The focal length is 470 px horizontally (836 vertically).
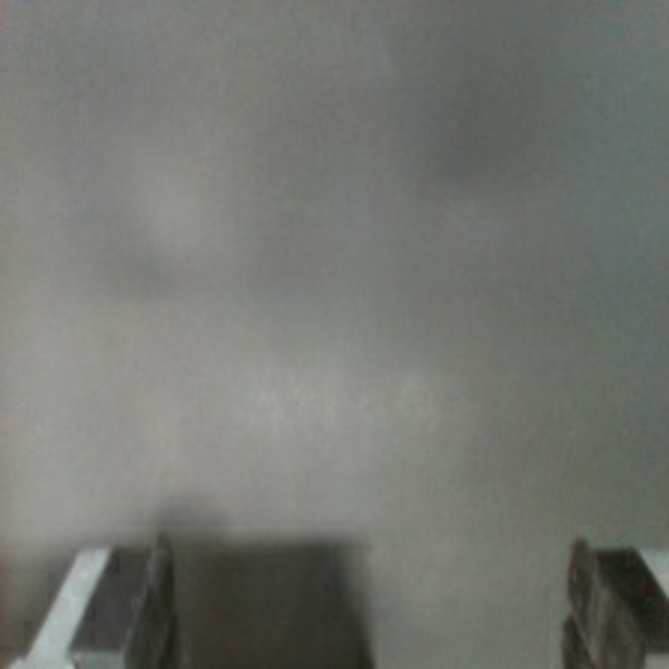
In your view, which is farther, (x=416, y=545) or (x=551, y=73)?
(x=416, y=545)

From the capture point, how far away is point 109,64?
0.290ft

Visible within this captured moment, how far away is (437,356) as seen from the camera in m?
0.116

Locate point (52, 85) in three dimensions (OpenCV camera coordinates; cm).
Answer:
(-5.3, -2.6, 8.8)

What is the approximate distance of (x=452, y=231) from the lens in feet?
0.354

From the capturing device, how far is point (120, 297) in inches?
3.93

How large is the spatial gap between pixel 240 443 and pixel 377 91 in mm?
56

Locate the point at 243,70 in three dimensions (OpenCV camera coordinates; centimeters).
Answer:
(-1.9, -2.9, 9.2)

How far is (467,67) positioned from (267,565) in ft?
0.276

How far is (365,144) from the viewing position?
100mm

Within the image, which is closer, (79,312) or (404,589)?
(79,312)

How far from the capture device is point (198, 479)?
11.4 cm

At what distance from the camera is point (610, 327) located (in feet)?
0.401

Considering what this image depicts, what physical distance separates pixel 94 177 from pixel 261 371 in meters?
0.041

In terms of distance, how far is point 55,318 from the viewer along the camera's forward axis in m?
0.099

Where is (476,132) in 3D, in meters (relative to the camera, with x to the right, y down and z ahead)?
(0.030, -0.024, 0.103)

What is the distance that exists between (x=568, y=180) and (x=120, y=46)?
9.7cm

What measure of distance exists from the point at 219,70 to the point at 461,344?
0.217 feet

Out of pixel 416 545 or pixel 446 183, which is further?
pixel 416 545

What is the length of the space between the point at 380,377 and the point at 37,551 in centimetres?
8.5

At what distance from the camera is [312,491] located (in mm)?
120
